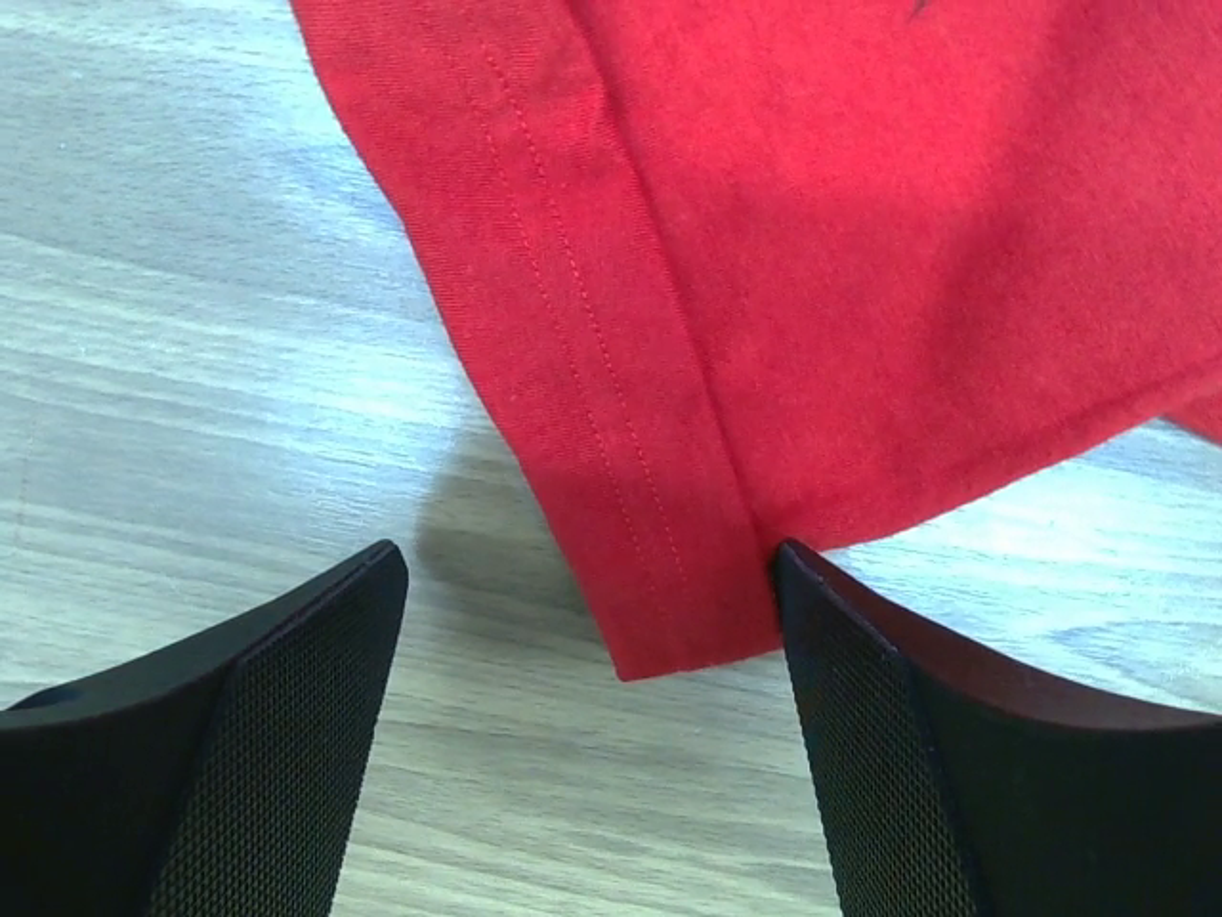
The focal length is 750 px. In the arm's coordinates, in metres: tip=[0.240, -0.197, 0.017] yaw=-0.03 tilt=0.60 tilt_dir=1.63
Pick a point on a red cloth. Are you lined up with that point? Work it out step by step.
Red cloth: pixel (799, 268)
Spot straight below the gripper: (585, 555)
Error right in the picture ≈ 0.039 m
Error up in the picture ≈ 0.056 m
Picture right, in the arm's axes = (cos(yaw), sin(yaw)) = (cos(-0.03), sin(-0.03)) = (1.000, -0.030)
Picture up, in the arm's axes = (-sin(yaw), cos(yaw)) = (0.030, 1.000)
Move = error right * picture right + error up * picture up = 0.039 * (1.000, -0.030) + 0.056 * (0.030, 1.000) = (0.041, 0.055) m
Goal = tip + move = (0.240, -0.197) + (0.041, 0.055) = (0.281, -0.142) m
Distance to move = sqrt(0.041^2 + 0.055^2) = 0.069 m
Lined up (within 0.02 m)? 0.069 >= 0.02, so no
